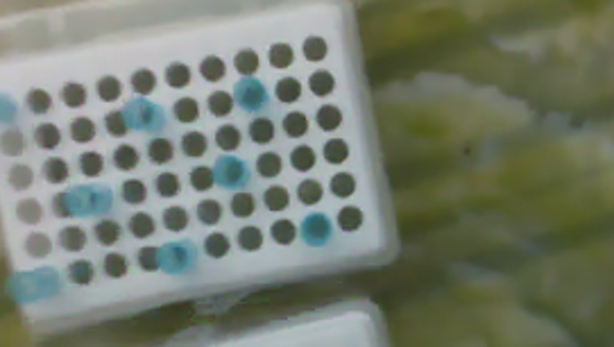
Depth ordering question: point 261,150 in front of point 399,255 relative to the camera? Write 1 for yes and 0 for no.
1

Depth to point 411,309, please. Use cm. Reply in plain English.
Estimated at 39.0 centimeters.

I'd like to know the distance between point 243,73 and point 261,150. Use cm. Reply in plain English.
2.6 centimeters

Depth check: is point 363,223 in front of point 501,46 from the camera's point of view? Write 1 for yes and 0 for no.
1

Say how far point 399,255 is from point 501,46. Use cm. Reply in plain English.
roughly 8.8 centimeters

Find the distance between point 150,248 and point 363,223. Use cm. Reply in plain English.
About 7.1 centimeters apart.

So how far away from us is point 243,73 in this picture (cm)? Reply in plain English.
33.9 centimeters from the camera.

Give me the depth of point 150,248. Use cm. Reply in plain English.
The depth is 34.2 centimeters.

